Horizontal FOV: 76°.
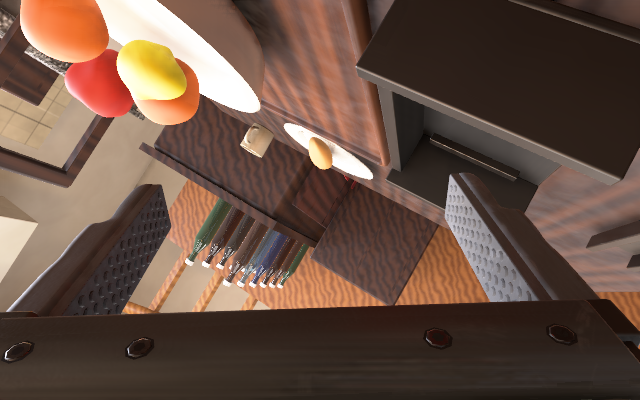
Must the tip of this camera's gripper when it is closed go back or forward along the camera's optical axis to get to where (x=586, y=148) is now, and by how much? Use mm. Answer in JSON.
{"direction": "forward", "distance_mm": 80}

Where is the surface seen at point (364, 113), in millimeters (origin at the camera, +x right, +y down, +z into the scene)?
(69, -133, 635)

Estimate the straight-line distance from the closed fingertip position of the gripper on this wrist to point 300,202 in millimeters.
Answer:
1299

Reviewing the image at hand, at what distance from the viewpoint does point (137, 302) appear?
12.737 feet

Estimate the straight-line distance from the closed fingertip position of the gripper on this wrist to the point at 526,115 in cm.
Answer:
17.1

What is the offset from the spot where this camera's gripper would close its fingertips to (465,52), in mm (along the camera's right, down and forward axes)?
(102, -99, 110)

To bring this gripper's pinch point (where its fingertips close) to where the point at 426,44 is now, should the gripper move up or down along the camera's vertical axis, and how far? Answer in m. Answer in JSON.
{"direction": "up", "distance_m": 0.107}

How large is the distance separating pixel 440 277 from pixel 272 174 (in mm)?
1147

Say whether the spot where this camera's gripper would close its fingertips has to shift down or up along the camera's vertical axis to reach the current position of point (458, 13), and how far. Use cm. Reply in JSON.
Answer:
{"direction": "up", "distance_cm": 12.8}

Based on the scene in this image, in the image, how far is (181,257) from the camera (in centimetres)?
247.6

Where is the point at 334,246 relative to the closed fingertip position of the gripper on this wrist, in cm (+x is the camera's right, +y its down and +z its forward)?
(7.2, 21.4, 172.8)

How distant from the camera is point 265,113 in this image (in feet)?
3.609

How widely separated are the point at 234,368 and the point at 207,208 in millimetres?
2528

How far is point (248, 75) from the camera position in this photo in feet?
1.540

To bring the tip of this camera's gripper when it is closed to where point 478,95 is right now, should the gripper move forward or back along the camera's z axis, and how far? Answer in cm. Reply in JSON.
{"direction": "forward", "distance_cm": 10.2}

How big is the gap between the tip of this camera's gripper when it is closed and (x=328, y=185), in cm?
148.4

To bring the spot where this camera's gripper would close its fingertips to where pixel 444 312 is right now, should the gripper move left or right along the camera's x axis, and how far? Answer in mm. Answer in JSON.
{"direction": "right", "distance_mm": 28}

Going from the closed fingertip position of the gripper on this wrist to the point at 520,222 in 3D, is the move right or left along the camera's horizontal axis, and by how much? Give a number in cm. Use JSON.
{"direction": "right", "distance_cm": 6.6}

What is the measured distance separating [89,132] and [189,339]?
1336 mm

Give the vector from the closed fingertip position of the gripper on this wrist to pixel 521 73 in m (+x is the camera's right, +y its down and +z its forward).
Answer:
(0.134, -0.081, 0.099)
